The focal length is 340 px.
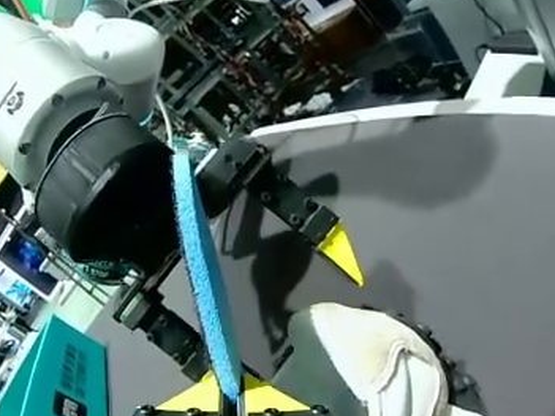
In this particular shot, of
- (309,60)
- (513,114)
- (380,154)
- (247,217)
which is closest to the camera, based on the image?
(513,114)

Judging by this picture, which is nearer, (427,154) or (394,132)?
(427,154)

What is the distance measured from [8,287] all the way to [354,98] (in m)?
5.372

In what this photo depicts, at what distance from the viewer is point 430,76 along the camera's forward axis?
6.396 feet

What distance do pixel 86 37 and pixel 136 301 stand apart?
24.2 centimetres

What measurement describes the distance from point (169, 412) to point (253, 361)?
0.787 ft

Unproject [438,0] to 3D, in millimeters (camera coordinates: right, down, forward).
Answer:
(516, -668, 819)

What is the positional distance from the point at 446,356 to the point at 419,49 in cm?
225.7

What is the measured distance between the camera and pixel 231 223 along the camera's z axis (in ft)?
1.867

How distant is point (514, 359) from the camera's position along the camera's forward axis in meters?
0.147

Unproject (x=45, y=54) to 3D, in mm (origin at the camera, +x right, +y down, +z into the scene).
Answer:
(-151, -111, 169)

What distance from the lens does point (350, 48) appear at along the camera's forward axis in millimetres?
3202

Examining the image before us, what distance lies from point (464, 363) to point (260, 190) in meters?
0.166

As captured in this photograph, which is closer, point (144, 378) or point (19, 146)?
point (19, 146)

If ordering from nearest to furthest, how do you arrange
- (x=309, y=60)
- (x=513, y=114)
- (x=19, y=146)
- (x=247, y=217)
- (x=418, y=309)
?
(x=19, y=146)
(x=418, y=309)
(x=513, y=114)
(x=247, y=217)
(x=309, y=60)

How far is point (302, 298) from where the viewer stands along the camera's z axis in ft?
1.050

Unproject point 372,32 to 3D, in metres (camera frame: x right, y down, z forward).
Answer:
(1.040, -1.908, 3.158)

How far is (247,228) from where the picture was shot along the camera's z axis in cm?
51.2

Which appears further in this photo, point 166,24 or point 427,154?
point 166,24

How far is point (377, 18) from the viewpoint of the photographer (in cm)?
200.8

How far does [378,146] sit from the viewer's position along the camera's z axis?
16.56 inches

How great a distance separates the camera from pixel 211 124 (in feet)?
7.686

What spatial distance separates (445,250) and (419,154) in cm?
14.5
